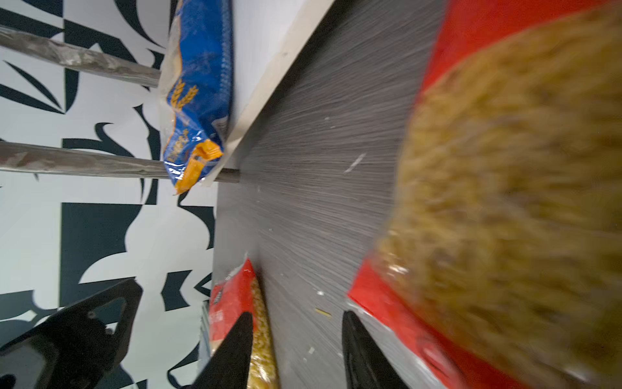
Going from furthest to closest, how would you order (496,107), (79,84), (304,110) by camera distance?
(79,84) → (304,110) → (496,107)

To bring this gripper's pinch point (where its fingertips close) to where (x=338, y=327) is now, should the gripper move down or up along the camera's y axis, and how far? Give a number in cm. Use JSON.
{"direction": "down", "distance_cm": 5.2}

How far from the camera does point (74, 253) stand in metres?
0.46

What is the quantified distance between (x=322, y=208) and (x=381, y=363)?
14.4cm

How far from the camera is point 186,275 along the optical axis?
1.906 ft

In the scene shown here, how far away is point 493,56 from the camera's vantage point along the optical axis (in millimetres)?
70

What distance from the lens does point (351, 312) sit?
0.09 meters

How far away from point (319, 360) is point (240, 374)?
17.3cm

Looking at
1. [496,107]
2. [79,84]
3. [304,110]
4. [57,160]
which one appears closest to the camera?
[496,107]

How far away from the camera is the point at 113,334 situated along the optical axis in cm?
18.5

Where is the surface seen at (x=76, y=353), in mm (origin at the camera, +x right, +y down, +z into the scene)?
(-188, 123, 183)

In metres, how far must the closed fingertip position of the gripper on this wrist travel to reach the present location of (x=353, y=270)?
0.09

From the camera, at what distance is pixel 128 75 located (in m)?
0.35

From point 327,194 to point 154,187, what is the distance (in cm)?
49.1

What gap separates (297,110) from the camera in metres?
0.24

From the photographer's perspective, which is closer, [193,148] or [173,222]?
[193,148]

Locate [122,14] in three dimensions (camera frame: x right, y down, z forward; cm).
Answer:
(-36.5, -35.0, 44.9)

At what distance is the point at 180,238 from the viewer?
1.849ft

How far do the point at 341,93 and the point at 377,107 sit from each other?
4.3 cm

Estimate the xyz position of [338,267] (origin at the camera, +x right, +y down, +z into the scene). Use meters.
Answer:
(0.032, 0.057, 0.186)

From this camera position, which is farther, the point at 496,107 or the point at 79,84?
the point at 79,84

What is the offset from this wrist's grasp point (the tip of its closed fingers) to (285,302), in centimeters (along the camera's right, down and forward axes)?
(-1.8, 6.5, 15.9)

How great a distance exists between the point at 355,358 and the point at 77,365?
0.25m

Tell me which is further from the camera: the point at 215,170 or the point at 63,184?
the point at 63,184

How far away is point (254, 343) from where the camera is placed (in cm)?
7.3

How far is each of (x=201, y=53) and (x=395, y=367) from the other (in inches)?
11.84

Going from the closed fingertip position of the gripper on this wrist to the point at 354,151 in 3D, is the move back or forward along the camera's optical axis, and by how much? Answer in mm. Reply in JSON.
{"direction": "forward", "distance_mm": 78}
